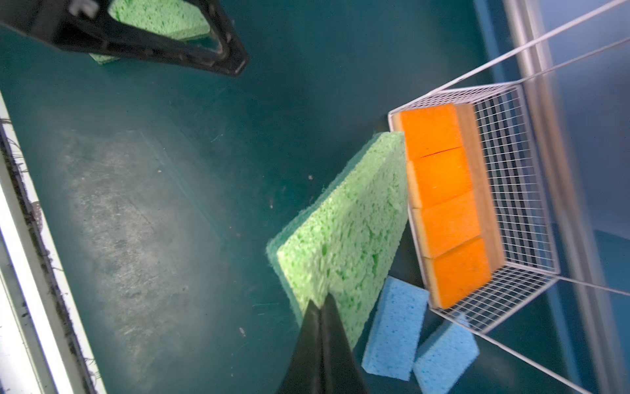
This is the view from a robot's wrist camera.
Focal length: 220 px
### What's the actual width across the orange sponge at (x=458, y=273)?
7 centimeters or so.

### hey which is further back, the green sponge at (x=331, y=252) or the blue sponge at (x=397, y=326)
The blue sponge is more distant.

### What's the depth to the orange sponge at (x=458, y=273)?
I'd say 34 centimeters.

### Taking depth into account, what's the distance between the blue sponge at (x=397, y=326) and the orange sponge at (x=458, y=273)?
Best guess: 12 centimeters.

